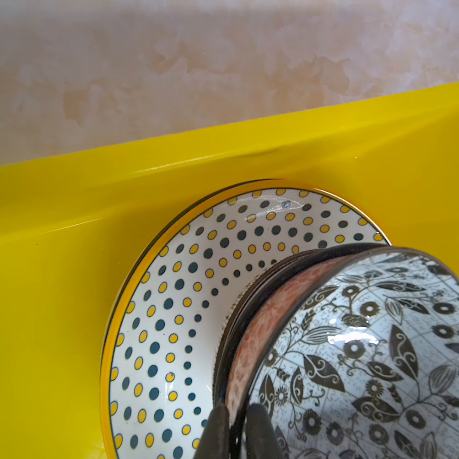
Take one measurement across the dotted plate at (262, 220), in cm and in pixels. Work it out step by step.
Actual size ≈ 16.8 cm
Opposite edges: (106, 449), (312, 189)
Size in pixels = √((312 - 106)² + (449 - 189)²) = 332 px
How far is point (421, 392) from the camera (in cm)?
14.3
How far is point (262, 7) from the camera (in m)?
0.234
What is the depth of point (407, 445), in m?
0.139
